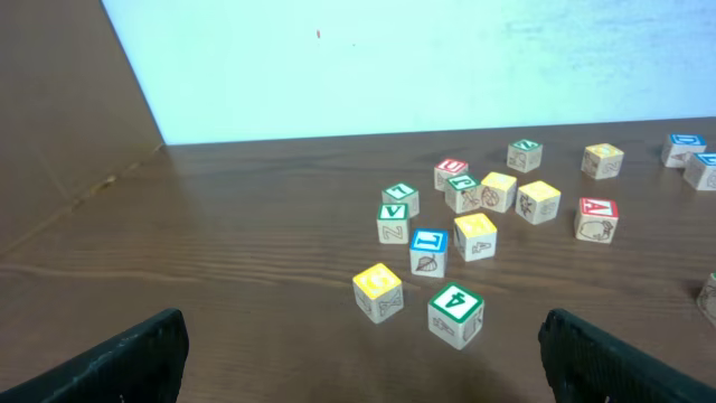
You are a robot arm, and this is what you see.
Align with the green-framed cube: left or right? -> right
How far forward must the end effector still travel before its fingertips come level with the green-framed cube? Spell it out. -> one hundred twenty-six millimetres
